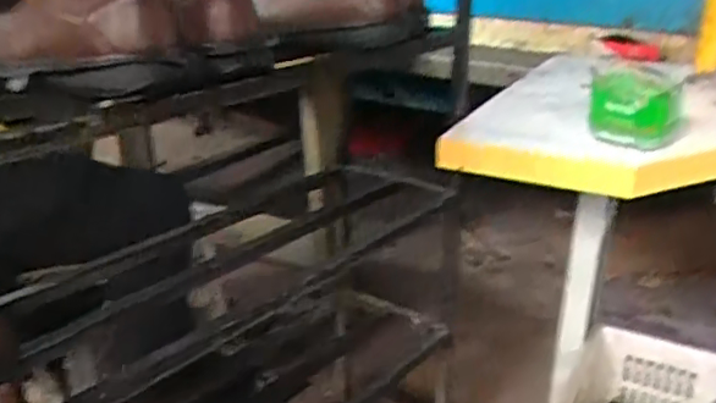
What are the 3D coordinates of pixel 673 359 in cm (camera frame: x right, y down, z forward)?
(54.2, 27.2, 118.5)

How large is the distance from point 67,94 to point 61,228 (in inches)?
22.11

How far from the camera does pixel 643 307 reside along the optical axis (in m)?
1.999

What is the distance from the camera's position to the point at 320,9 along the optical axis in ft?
2.510

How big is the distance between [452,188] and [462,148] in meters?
0.207

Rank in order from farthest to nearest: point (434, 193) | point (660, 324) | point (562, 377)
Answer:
point (660, 324) > point (562, 377) > point (434, 193)

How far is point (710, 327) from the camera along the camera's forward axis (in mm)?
2066

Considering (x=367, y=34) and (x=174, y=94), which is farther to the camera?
(x=367, y=34)

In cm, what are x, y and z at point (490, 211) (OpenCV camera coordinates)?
(47.4, 3.7, 246.5)

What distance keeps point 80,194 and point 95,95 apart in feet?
1.627

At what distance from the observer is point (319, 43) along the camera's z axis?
2.653ft

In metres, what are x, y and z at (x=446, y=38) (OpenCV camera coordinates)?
(0.120, -0.221, 0.936)

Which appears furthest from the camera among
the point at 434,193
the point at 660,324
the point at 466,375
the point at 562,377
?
the point at 660,324

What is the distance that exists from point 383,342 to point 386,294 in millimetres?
787

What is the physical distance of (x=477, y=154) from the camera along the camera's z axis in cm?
83.0

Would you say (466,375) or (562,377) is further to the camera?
(466,375)

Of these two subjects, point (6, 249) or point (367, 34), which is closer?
point (367, 34)

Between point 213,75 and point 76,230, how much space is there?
62.7 cm

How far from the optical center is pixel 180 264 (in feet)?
3.044

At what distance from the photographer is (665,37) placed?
1.270 meters

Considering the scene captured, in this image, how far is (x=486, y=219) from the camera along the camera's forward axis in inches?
94.62

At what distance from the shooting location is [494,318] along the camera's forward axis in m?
1.908

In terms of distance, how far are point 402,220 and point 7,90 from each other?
535 mm
